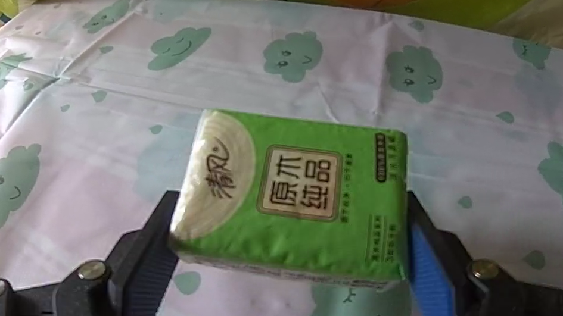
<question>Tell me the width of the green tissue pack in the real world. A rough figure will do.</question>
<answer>65 mm</answer>
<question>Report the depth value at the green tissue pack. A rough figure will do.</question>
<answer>98 mm</answer>
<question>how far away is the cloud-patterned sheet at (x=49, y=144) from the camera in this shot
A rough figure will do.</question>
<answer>203 mm</answer>
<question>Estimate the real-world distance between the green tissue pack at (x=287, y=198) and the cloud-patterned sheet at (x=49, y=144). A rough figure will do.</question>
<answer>189 mm</answer>
